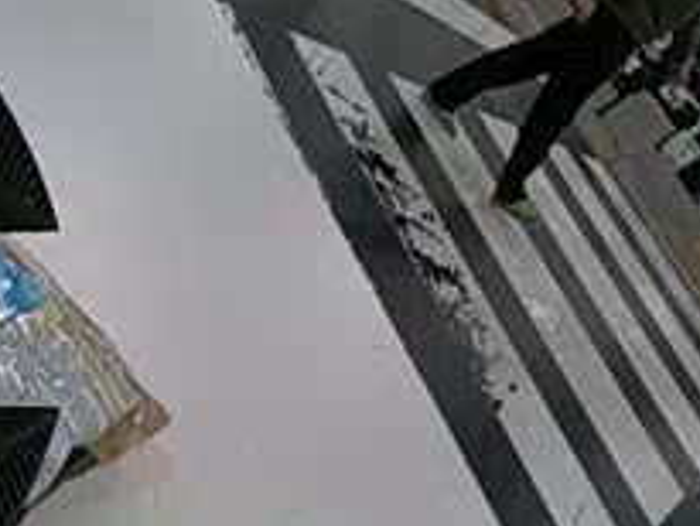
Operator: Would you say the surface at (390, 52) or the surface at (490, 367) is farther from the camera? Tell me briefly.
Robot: The more distant is the surface at (390, 52).
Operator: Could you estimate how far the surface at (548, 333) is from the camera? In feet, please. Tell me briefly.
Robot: I'd estimate 10.4 ft.
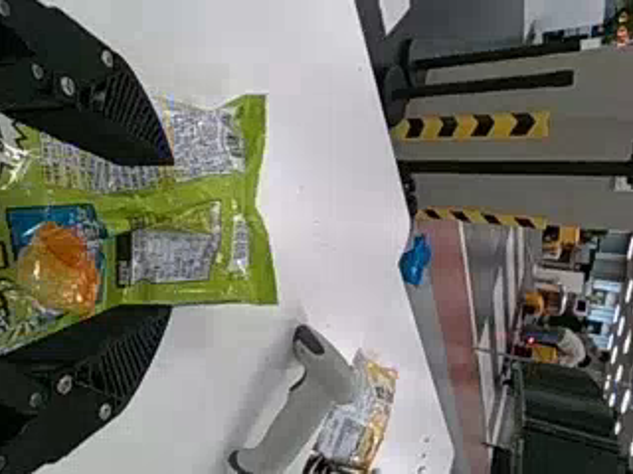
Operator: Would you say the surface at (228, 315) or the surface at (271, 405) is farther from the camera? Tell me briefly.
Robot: The more distant is the surface at (271, 405).
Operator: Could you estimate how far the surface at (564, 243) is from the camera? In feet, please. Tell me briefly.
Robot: I'd estimate 33.5 ft.
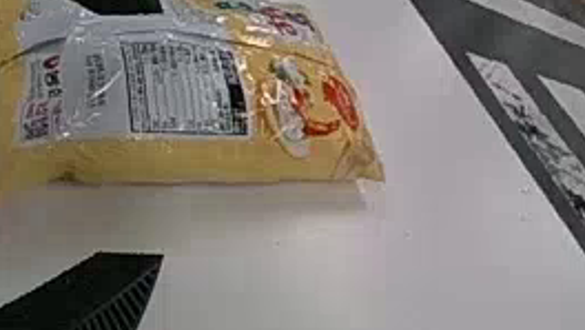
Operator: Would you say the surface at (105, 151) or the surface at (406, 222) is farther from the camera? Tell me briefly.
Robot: The more distant is the surface at (406, 222).
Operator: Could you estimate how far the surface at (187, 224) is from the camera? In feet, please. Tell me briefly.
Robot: I'd estimate 0.9 ft.
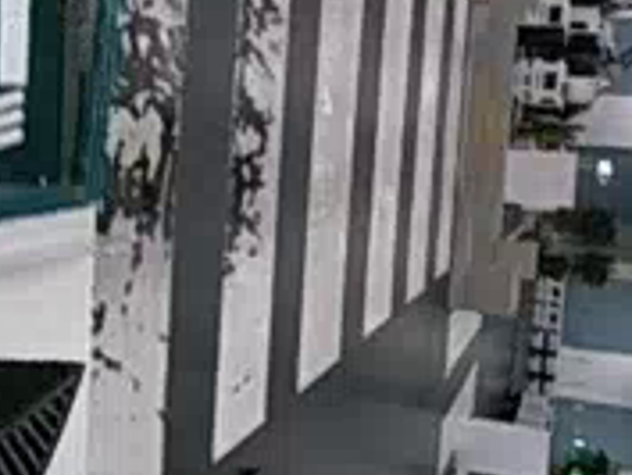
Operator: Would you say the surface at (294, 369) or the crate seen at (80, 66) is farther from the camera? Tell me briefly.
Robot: The more distant is the surface at (294, 369).
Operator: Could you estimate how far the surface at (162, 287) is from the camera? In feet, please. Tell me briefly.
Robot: I'd estimate 7.3 ft.
